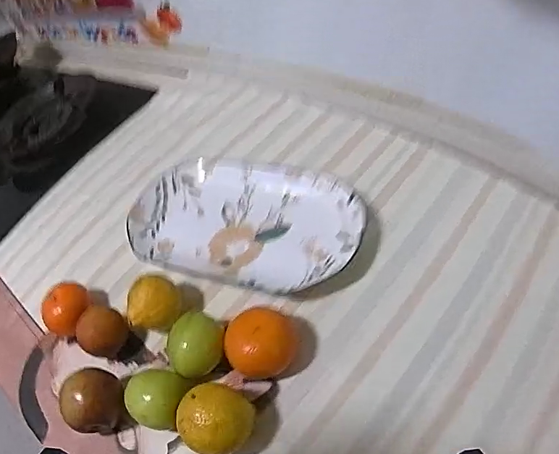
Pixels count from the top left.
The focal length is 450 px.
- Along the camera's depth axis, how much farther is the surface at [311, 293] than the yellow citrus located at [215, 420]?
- 11.7 cm
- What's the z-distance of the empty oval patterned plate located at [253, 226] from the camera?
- 50.2 cm
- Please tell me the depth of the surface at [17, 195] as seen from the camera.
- 67.1 cm
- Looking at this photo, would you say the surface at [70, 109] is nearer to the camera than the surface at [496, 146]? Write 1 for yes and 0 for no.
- 0
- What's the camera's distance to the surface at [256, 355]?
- 36.5 cm
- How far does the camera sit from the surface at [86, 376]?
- 36.6 cm
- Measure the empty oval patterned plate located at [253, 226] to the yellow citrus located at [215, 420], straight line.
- 23.4 cm
